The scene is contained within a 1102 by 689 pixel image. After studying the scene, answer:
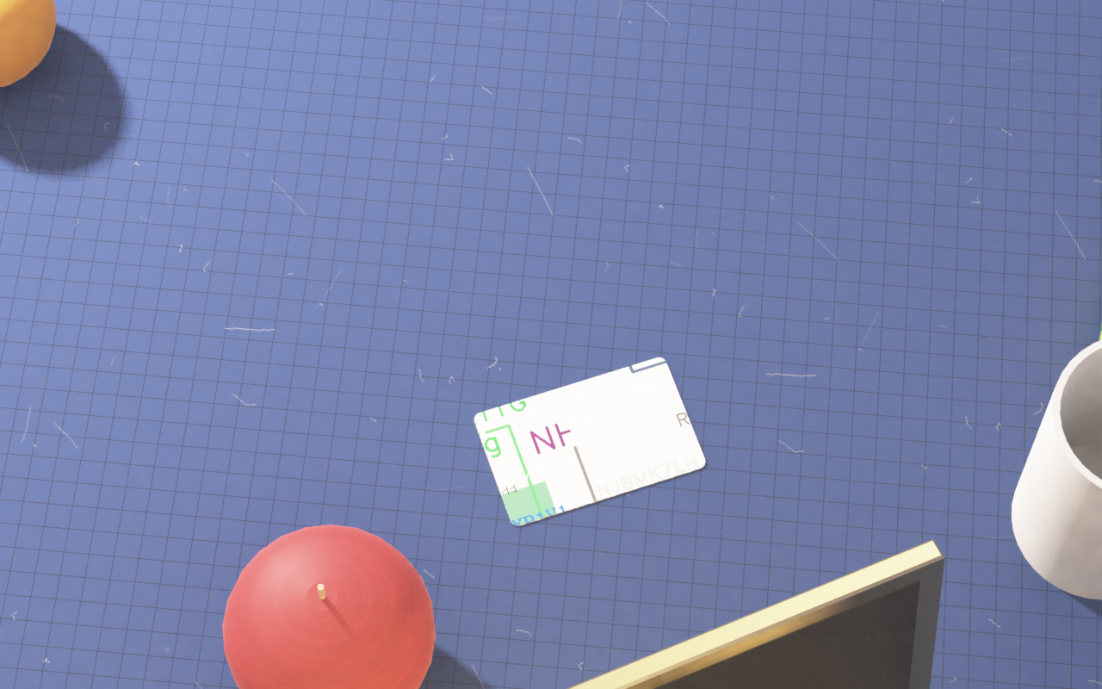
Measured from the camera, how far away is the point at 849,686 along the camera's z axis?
0.978 m

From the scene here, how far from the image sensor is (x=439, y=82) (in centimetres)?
125.8

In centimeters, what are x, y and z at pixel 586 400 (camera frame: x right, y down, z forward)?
(1.5, 2.4, 118.9)

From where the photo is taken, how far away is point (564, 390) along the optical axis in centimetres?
119.1

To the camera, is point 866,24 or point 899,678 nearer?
point 899,678

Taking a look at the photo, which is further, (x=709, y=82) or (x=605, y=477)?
(x=709, y=82)

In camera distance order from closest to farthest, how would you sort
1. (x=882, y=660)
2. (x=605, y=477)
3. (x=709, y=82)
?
1. (x=882, y=660)
2. (x=605, y=477)
3. (x=709, y=82)

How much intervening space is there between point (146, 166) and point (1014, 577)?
1.368ft

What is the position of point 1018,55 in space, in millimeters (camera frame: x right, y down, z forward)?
(211, -130, 1265)

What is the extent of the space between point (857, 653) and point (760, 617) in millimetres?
55

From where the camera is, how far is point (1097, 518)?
1082mm

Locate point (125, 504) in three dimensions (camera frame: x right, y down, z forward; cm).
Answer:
(-17.7, 6.7, 116.9)

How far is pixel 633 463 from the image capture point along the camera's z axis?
1.176 meters

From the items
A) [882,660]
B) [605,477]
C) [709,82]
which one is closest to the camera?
[882,660]

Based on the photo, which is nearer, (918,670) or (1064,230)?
(918,670)

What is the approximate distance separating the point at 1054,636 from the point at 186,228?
1.345 feet

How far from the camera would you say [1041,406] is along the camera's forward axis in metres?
1.189

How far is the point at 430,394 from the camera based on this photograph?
1191mm

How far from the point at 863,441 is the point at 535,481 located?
14.0 cm

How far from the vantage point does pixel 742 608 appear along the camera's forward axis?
1149 mm

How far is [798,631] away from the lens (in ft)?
3.043

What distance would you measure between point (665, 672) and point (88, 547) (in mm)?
338
